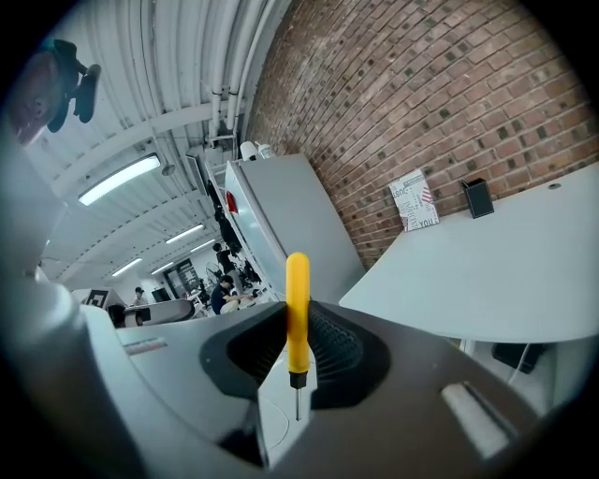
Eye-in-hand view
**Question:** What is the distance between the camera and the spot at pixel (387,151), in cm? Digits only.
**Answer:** 58.5

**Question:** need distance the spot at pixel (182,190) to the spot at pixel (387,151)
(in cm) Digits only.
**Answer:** 346.7

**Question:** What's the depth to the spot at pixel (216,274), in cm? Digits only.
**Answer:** 339.1

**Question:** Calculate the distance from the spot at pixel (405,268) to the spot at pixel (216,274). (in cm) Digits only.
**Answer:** 406.2

